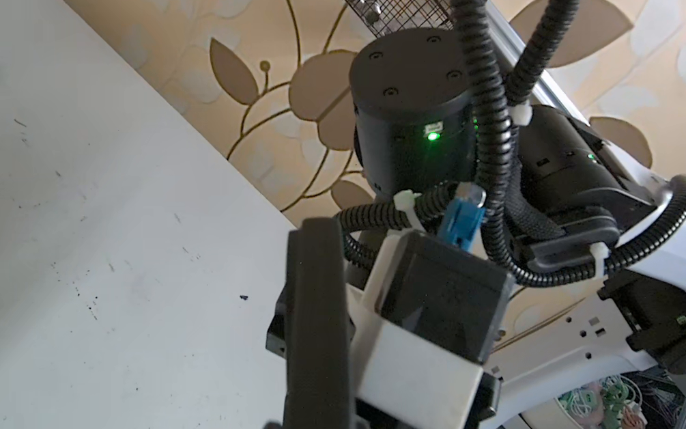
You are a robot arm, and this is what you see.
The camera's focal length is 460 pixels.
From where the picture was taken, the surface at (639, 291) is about 0.425 m away.
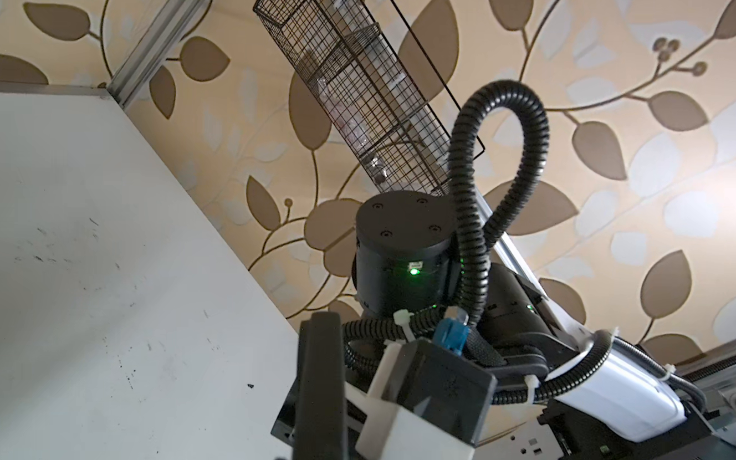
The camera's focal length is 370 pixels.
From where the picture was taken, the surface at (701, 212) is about 0.665 m away.
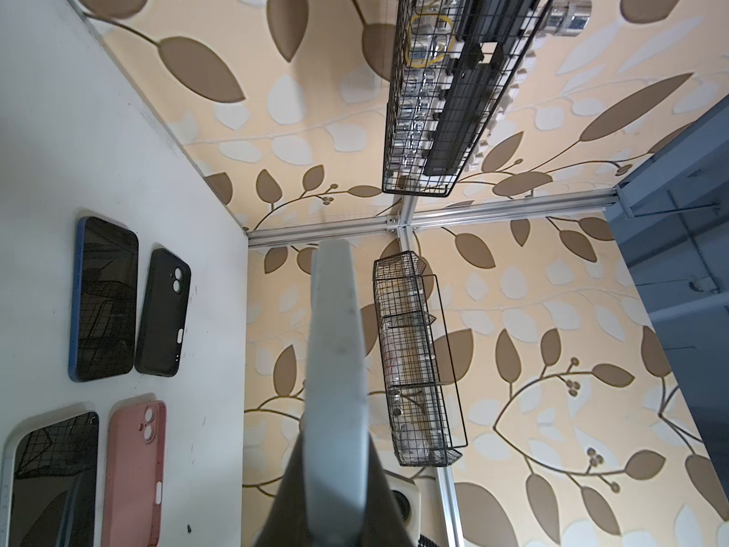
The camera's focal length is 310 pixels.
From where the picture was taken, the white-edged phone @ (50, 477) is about 0.215 m away.
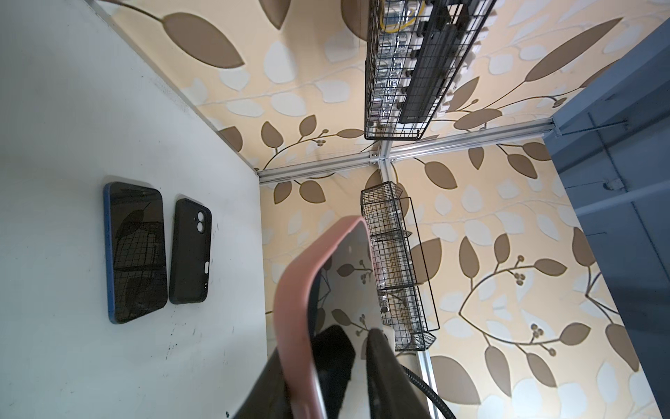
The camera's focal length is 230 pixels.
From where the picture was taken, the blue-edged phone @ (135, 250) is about 0.281 m away.
